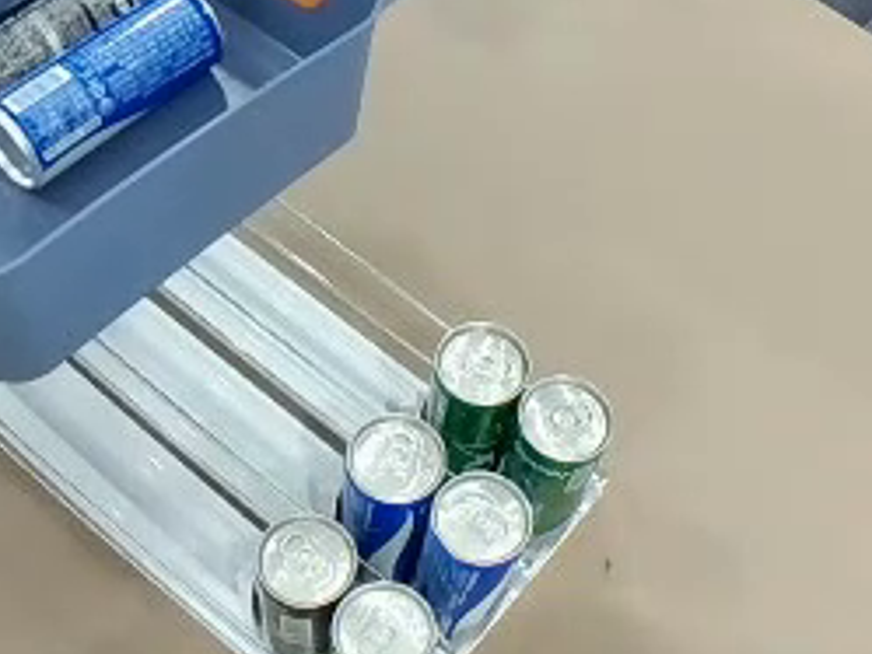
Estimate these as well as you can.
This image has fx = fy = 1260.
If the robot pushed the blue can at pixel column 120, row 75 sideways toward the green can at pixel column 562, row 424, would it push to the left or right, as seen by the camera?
right
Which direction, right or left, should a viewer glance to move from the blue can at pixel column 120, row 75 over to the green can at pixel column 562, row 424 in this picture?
right
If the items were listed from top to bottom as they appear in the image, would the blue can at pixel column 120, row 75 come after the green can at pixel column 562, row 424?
no
